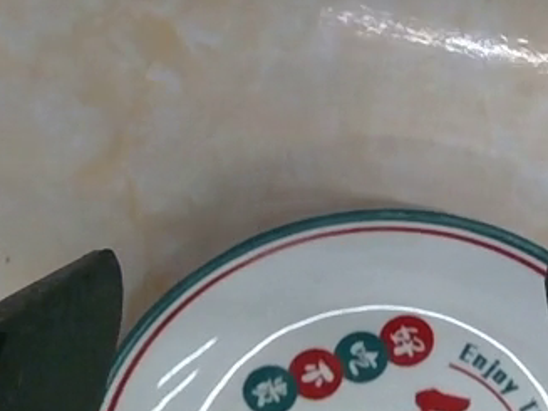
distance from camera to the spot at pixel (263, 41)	239 millimeters
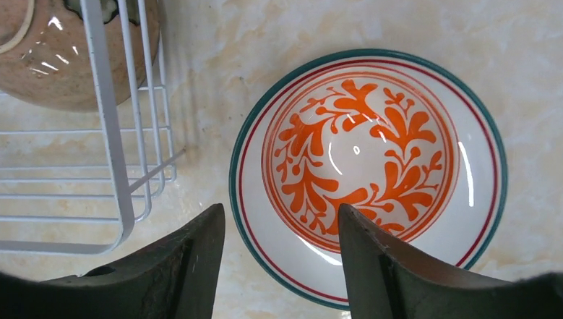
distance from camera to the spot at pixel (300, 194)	214 millimeters
